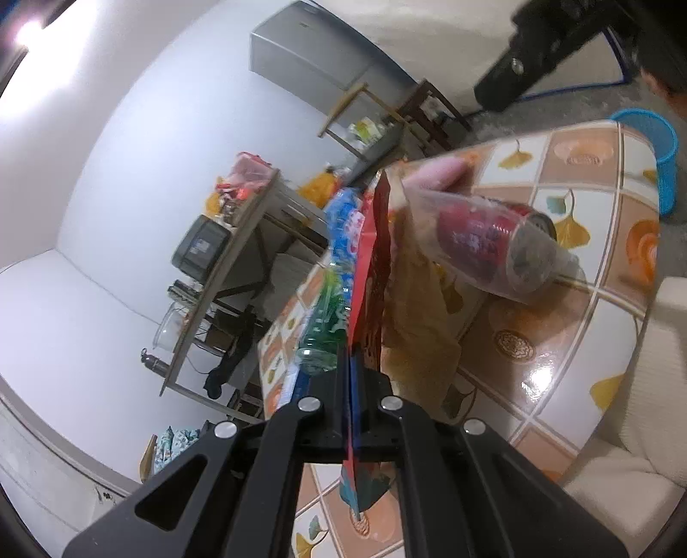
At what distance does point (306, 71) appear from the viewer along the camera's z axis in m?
1.42

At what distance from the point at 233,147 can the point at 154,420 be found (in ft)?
7.05

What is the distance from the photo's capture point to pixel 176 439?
1073 mm

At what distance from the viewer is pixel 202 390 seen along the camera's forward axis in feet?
4.74

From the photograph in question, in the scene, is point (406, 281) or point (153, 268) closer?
point (406, 281)

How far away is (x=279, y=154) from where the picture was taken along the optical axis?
6.572 ft

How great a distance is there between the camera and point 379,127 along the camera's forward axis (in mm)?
1575

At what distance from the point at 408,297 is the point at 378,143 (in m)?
1.32

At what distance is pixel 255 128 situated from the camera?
1.85m

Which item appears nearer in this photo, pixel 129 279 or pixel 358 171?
pixel 358 171

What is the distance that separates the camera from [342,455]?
65 mm

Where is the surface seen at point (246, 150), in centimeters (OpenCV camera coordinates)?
(-81.7, -116.7, 189.9)

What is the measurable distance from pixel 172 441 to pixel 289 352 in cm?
127.1

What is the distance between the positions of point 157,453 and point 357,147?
2.58 meters

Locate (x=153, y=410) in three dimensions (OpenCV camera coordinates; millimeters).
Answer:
(-1257, 811, 1272)

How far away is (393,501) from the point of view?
14.1 cm

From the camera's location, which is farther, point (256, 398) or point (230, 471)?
point (256, 398)
